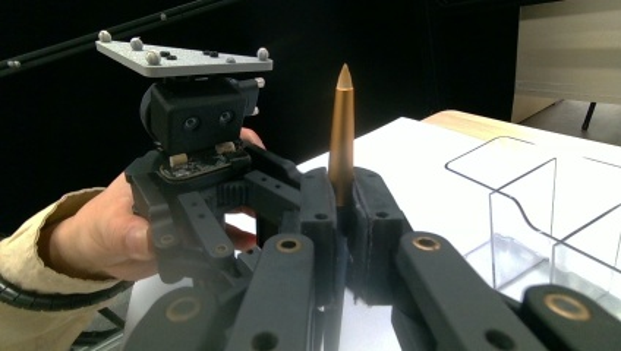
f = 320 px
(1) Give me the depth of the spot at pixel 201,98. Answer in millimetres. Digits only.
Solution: 167
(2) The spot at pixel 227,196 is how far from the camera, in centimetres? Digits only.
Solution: 18
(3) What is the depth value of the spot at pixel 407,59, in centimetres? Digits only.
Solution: 125
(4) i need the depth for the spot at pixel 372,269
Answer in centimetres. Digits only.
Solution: 8
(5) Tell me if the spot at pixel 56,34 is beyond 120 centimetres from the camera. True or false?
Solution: False
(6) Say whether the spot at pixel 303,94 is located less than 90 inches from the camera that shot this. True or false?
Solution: True
